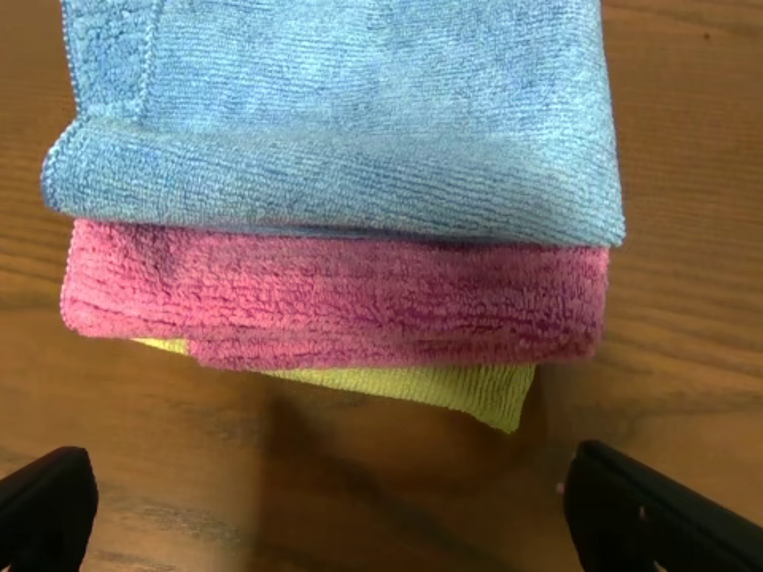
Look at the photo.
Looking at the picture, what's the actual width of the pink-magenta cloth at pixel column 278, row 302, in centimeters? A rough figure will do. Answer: 4 cm
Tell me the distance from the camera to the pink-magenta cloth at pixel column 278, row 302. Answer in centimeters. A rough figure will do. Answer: 14 cm
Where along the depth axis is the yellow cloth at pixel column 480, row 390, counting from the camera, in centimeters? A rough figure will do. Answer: 16 cm
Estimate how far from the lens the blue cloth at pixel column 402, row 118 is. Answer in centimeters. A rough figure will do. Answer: 14 cm
